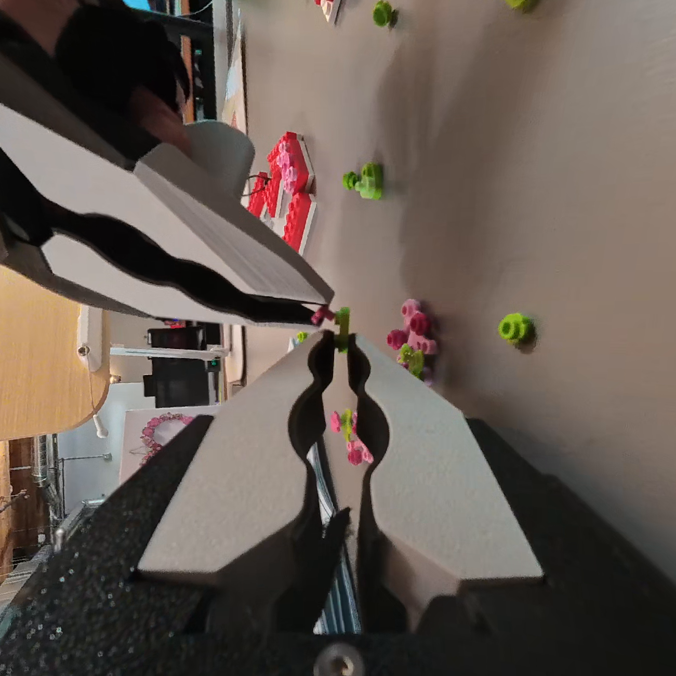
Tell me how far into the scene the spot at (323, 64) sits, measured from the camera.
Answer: I'd say 24.0 centimetres.
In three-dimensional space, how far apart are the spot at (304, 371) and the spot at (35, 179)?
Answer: Somewhere around 9.7 centimetres.
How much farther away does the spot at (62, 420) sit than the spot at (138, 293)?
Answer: 27.9 centimetres, approximately.
